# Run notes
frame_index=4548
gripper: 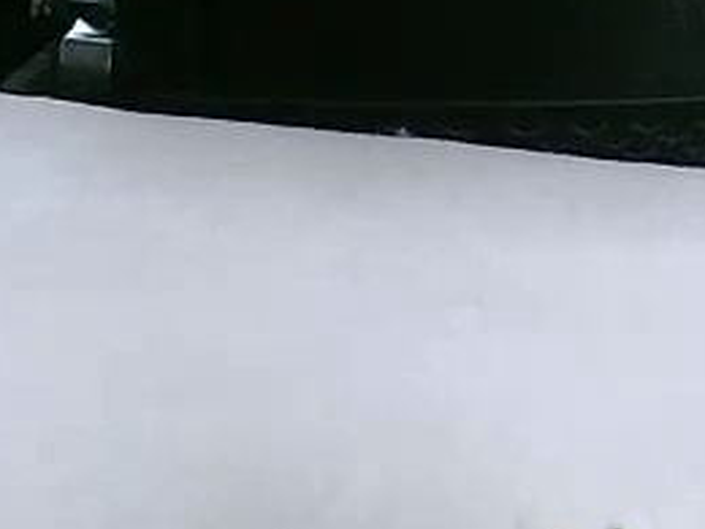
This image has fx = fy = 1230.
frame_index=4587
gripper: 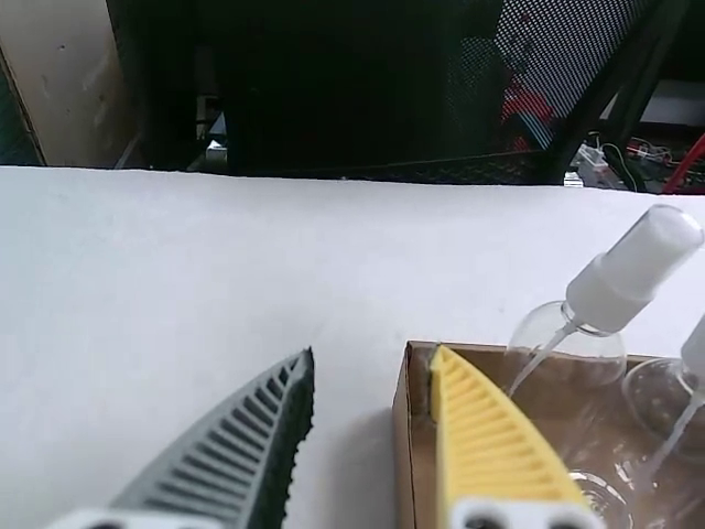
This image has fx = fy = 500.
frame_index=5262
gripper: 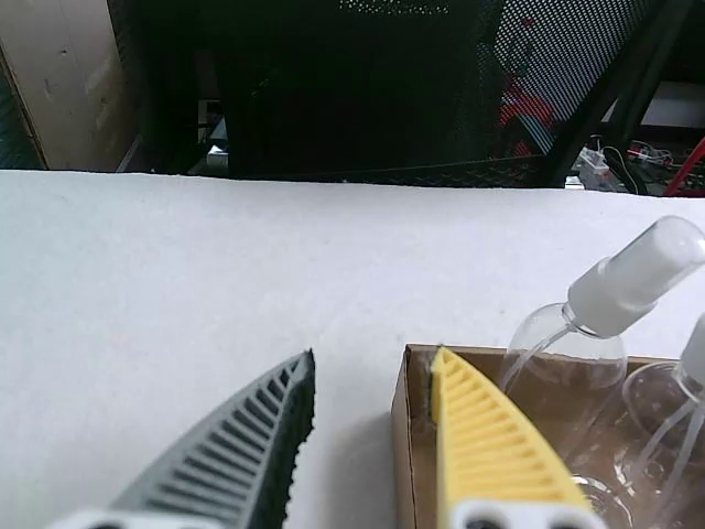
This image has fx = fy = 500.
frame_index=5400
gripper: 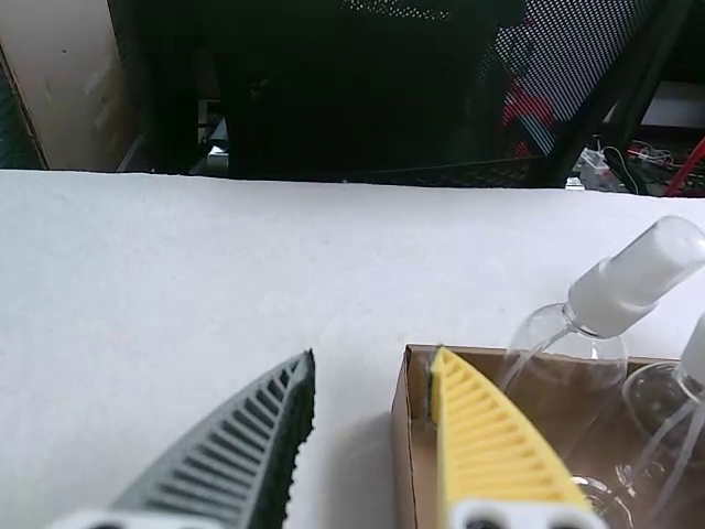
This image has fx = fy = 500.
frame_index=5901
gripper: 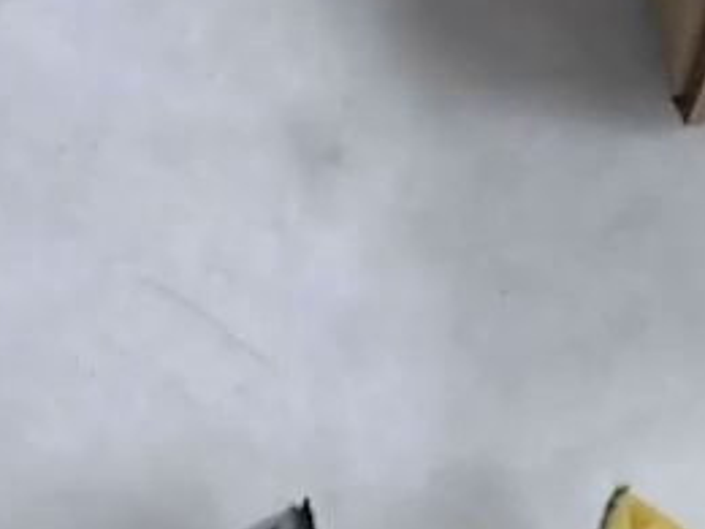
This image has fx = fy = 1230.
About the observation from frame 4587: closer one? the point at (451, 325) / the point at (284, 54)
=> The point at (451, 325).
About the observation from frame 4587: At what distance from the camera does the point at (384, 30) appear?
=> 0.502 metres.
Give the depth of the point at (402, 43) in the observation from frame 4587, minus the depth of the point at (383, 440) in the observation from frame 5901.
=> 0.326 metres.
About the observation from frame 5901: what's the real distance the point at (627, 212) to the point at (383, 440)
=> 0.051 metres.
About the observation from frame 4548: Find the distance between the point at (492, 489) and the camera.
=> 0.311 metres.
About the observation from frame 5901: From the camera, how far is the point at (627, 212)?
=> 0.188 metres.
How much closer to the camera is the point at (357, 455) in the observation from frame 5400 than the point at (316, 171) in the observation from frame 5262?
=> 0.404 metres.
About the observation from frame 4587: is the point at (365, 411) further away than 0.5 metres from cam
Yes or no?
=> No.
